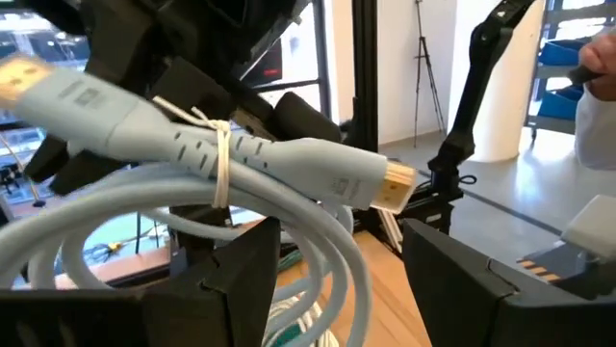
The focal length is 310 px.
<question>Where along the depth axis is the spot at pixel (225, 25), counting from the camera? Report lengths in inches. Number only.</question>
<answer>6.5</answer>
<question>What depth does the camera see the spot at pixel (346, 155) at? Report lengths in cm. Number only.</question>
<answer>9.7</answer>
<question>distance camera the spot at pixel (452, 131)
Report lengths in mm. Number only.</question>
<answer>737</answer>
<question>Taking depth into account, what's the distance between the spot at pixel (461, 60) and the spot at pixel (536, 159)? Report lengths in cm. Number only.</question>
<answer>124.4</answer>
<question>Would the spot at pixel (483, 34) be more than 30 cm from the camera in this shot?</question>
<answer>yep</answer>
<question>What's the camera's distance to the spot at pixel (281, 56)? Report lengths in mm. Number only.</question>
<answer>1297</answer>
